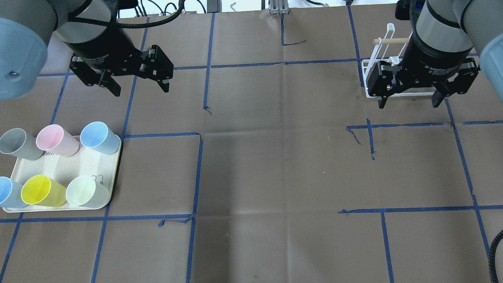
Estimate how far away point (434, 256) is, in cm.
72.7
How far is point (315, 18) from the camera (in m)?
1.049
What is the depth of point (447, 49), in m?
0.362
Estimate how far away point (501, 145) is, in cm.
83.2
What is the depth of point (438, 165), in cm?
81.3
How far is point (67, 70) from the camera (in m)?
1.027
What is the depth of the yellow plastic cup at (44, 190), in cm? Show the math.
True size ≈ 11.0 cm
Edge pixels: (22, 187), (66, 193)
Size in the image = √((66 − 22)² + (193 − 187)²) = 44 px
Focal length ≈ 300 px
Distance from the camera = focal length × true size ÷ size in the image = 300 × 11.0 ÷ 44 = 75.0 cm
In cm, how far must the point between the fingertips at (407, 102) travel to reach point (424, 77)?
12.6
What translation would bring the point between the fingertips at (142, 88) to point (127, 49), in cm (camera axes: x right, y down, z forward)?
3.0, -4.1, -11.8
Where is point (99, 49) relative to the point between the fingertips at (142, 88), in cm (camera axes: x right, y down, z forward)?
1.0, -3.0, -15.4
